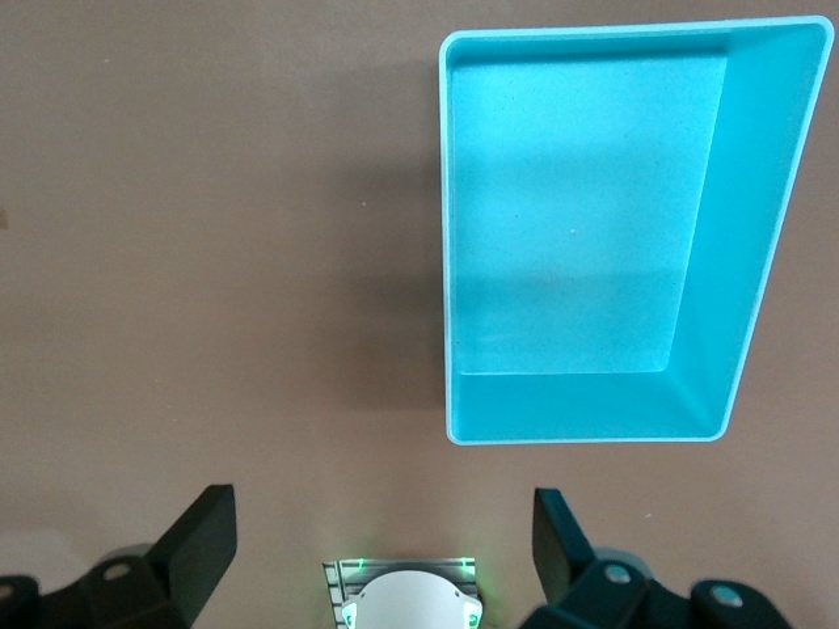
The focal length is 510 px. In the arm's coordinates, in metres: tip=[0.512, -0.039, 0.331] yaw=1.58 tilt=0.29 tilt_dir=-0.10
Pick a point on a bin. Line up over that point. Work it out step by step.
Bin: pixel (576, 236)
Spot straight below the gripper: (418, 239)
Gap right in the image ≈ 0.144 m
Gap up in the image ≈ 0.003 m
Image right, in the arm's axes = (cos(yaw), sin(yaw)) = (cos(1.58), sin(1.58)) = (-0.009, 1.000)
Image up, in the arm's axes = (-sin(yaw), cos(yaw)) = (-1.000, -0.009)
Move = gap right × image right + gap up × image up = 0.144 × (-0.009, 1.000) + 0.003 × (-1.000, -0.009) = (-0.004, 0.144) m
Goal = tip + move = (0.512, -0.039) + (-0.004, 0.144) = (0.508, 0.105) m
Length of the move = √((-0.004)² + 0.144²) = 0.144 m
Lined up to begin with (within 0.02 m)? 0.144 ≥ 0.02, so no
